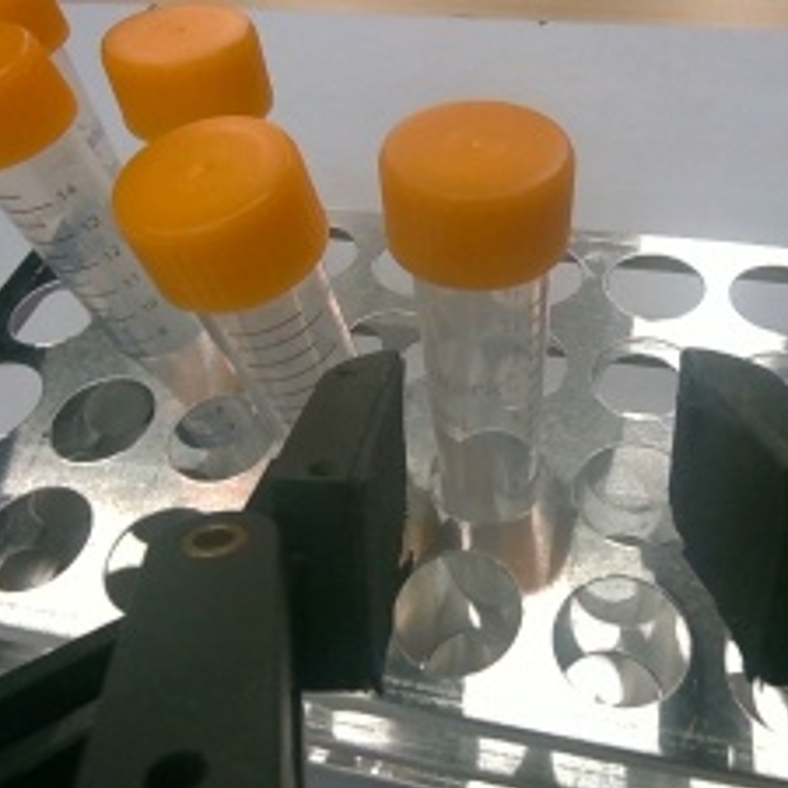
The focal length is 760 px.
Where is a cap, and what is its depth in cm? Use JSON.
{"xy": [222, 218], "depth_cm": 7.5}
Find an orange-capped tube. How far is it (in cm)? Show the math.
Pixel: (180, 54)
Endpoints: (114, 81), (262, 50)
Size in pixels = √((262 - 114)² + (81 - 50)²) = 151 px
True size ≈ 2.0 cm
Distance from the camera = focal length × true size / size in pixels = 760 × 2.0 / 151 = 10.1 cm
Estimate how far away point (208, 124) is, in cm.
8.3
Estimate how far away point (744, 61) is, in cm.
32.6
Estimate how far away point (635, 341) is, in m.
0.137
